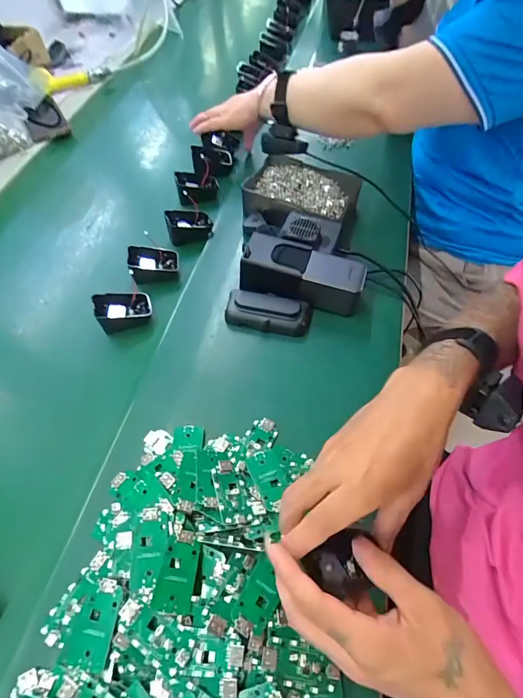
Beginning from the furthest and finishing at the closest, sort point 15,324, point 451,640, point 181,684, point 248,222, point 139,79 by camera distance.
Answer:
point 139,79
point 15,324
point 248,222
point 181,684
point 451,640

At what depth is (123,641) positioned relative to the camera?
0.904 ft

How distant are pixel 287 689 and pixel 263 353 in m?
0.343

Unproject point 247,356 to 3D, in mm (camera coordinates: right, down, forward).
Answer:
(-18, 14, 504)

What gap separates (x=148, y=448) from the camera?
1.288ft

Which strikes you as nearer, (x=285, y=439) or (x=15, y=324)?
(x=285, y=439)

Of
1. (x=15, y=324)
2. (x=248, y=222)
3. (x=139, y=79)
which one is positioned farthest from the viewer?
(x=139, y=79)

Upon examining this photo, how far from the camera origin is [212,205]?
2.102ft

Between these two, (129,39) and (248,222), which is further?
(129,39)

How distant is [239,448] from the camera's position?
1.284ft

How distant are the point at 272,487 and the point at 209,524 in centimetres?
6.8

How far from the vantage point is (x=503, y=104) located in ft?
1.710

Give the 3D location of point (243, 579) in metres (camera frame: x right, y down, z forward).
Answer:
(-0.015, 0.200, 0.310)

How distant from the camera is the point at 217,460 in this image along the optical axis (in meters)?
0.376

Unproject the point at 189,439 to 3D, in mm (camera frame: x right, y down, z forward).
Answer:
(-76, 99, 394)

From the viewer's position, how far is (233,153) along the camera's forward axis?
2.468 ft

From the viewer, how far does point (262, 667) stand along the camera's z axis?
268 millimetres

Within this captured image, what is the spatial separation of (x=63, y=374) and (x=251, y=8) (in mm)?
1331

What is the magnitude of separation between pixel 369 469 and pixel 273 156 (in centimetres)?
55.4

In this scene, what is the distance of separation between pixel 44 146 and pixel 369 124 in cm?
61.6

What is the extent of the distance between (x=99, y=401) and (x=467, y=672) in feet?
2.302

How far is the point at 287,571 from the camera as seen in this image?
0.749 feet
